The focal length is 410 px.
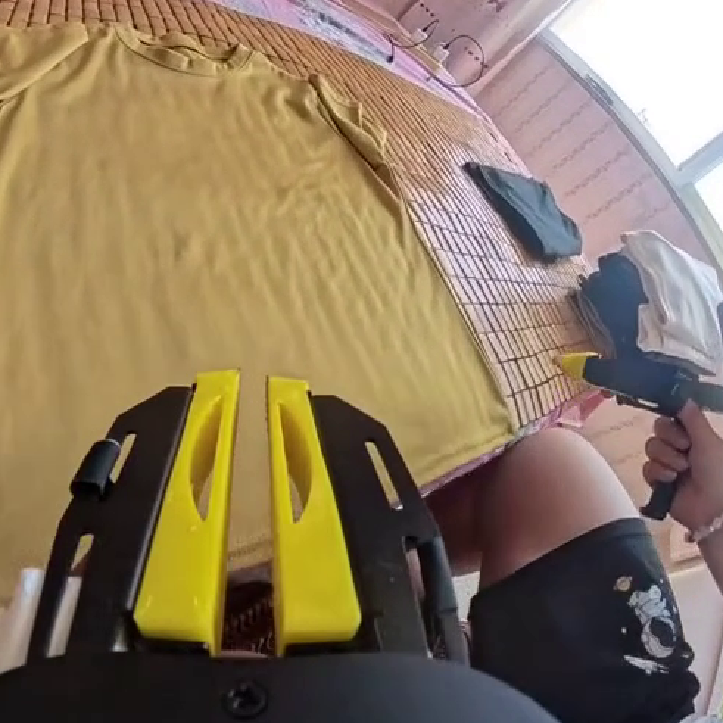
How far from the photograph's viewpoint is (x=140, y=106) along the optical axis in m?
0.310

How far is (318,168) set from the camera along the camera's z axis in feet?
1.400

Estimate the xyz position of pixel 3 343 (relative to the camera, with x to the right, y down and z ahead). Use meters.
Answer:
(-0.185, -0.011, 0.163)

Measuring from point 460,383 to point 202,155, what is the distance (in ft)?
1.044

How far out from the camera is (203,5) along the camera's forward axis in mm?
509

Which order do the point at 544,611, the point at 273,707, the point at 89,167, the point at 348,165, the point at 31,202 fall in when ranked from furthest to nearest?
the point at 348,165
the point at 544,611
the point at 89,167
the point at 31,202
the point at 273,707

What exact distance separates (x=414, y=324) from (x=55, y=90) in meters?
0.401

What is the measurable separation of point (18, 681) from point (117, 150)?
13.82 inches

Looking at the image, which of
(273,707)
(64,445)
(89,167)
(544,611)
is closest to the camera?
(273,707)

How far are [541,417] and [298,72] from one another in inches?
23.27

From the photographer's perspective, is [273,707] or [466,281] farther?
[466,281]

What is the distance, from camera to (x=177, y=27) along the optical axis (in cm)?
42.3

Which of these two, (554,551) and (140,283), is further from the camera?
(554,551)

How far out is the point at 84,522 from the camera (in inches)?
2.49

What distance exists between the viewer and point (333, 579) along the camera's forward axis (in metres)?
0.067

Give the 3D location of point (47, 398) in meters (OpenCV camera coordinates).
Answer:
(-0.158, 0.019, 0.170)

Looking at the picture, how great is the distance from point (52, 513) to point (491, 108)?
2.019 m

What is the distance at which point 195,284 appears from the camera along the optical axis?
0.259 meters

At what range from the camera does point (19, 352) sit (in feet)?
0.551

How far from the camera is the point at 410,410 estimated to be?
0.339 meters

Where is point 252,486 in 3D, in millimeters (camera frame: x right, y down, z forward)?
(-61, 73, 227)

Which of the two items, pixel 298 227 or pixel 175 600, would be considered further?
pixel 298 227

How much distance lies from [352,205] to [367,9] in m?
1.315
